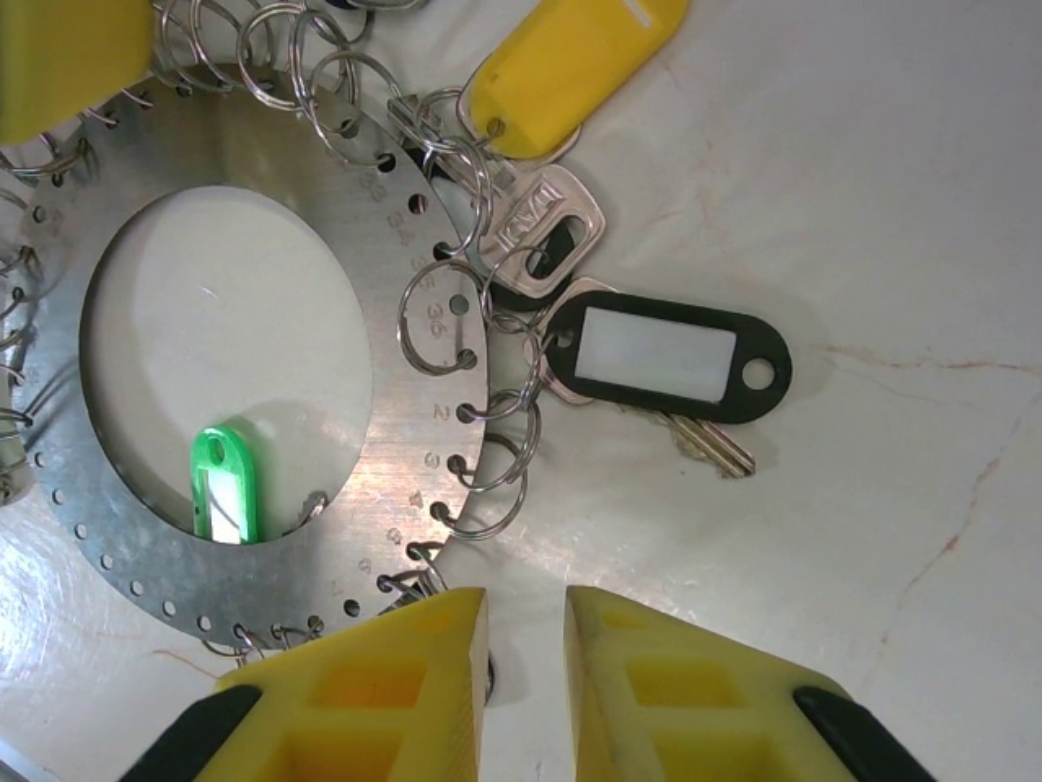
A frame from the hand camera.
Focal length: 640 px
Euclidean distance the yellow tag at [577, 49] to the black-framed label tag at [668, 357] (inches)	2.4
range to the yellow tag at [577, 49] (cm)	12.1
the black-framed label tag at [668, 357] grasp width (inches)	0.9
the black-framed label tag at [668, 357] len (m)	0.048
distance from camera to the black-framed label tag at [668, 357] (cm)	12.9
